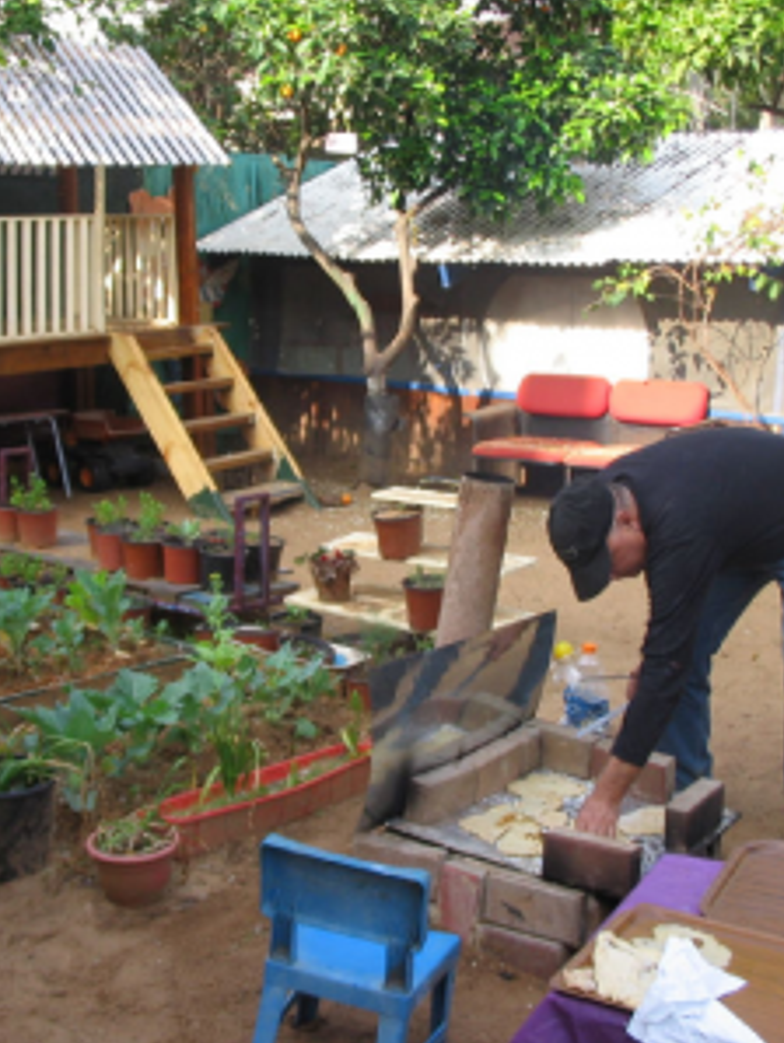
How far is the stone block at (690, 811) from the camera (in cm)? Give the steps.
Edge pixels: (694, 782), (694, 852)
True span ~ 20.6 cm
Span in pixels = 852 - 782 = 70 px
Focal length ~ 1400 px
Depth = focal length * true span / span in pixels = 1400 * 20.6 / 70 = 412.0 cm
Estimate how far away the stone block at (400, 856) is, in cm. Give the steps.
Edge pixels: (353, 836), (438, 882)
True span ~ 29.3 cm
Span in pixels = sqrt((438 - 353)**2 + (882 - 836)**2) = 97 px
Depth = focal length * true span / span in pixels = 1400 * 29.3 / 97 = 422.9 cm
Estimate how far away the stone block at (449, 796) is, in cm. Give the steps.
Edge pixels: (404, 810), (479, 781)
True span ~ 25.4 cm
Span in pixels = sqrt((479 - 404)**2 + (810 - 781)**2) = 80 px
Depth = focal length * true span / span in pixels = 1400 * 25.4 / 80 = 444.5 cm
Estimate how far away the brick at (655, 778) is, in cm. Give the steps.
Edge pixels: (655, 753), (655, 803)
True span ~ 16.3 cm
Span in pixels = 803 - 753 = 50 px
Depth = focal length * true span / span in pixels = 1400 * 16.3 / 50 = 456.4 cm
